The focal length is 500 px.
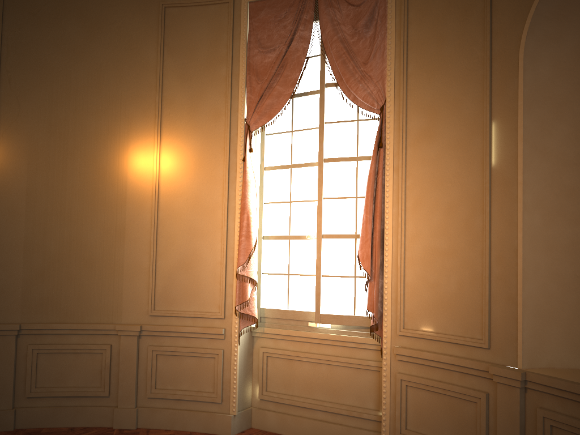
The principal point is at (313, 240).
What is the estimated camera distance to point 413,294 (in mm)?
3451

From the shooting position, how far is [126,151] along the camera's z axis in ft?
14.7

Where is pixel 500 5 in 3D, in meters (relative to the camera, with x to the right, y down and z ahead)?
(1.14, -1.42, 3.04)

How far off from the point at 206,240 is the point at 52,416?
1997 mm

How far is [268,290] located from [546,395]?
2435 mm

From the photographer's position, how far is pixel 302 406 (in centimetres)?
421

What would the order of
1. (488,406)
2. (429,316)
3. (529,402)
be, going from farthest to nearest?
1. (429,316)
2. (488,406)
3. (529,402)

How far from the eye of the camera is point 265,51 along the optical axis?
422cm

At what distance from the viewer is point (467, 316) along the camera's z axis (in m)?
3.13

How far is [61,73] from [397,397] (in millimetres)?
3953

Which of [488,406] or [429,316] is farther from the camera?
[429,316]

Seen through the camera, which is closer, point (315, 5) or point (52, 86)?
point (315, 5)

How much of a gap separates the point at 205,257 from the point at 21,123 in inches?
78.2

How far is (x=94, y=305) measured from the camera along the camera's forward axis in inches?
174

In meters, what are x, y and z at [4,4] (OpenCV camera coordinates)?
(-2.69, -2.06, 4.38)

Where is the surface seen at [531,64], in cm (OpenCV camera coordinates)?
(126, -102, 291)

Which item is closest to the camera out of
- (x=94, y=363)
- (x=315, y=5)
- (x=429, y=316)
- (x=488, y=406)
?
(x=488, y=406)

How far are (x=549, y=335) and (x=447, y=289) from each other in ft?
2.16

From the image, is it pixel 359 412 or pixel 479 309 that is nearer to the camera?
pixel 479 309

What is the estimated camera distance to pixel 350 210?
4.01m

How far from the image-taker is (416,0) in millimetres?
3557

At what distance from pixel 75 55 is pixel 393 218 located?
127 inches

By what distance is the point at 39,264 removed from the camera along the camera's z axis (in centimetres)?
437
